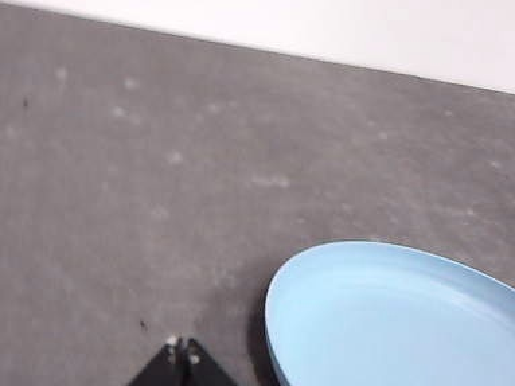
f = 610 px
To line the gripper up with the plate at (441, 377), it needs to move 13.8 cm right.
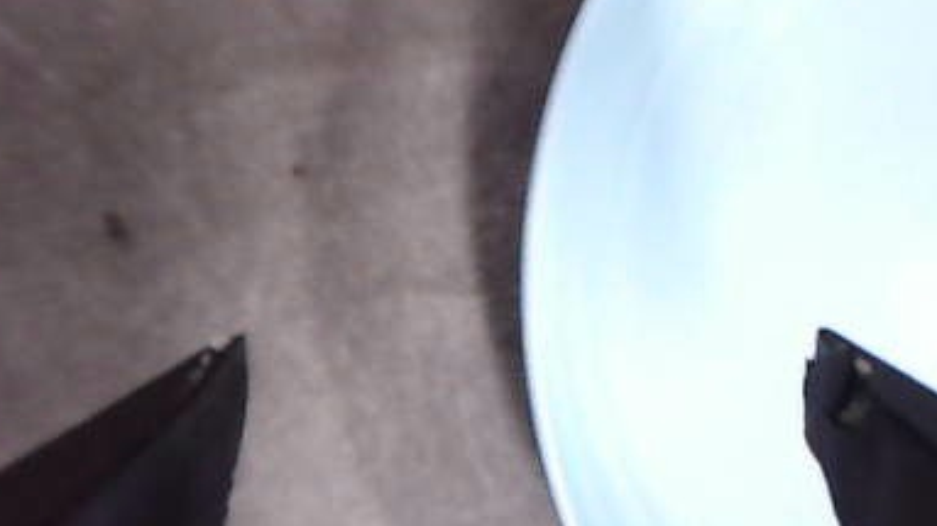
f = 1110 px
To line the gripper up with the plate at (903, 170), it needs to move 7.2 cm right.
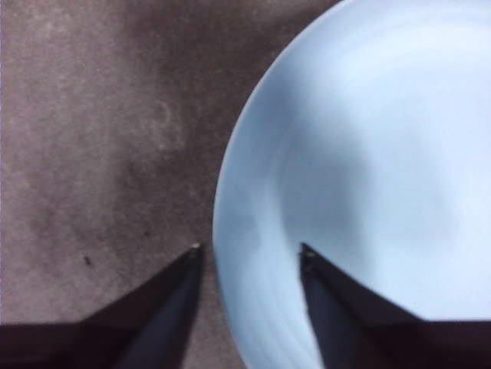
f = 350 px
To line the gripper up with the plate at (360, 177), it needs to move 5.0 cm right.
